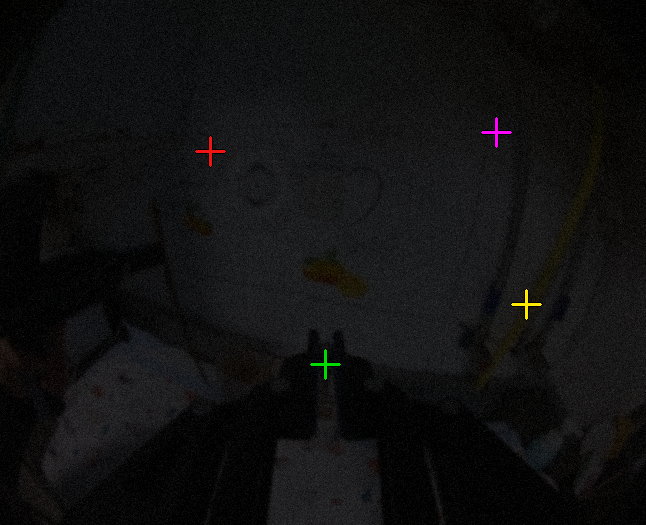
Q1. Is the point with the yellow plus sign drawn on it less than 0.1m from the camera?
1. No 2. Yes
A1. 1.

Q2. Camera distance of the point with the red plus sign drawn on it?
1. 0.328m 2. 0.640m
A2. 1.

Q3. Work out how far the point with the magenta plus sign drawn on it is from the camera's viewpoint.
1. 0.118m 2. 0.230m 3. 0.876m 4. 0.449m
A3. 2.

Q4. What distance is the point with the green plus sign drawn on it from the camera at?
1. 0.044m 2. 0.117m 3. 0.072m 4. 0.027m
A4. 2.

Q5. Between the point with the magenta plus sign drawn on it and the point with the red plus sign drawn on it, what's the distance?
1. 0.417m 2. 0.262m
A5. 1.

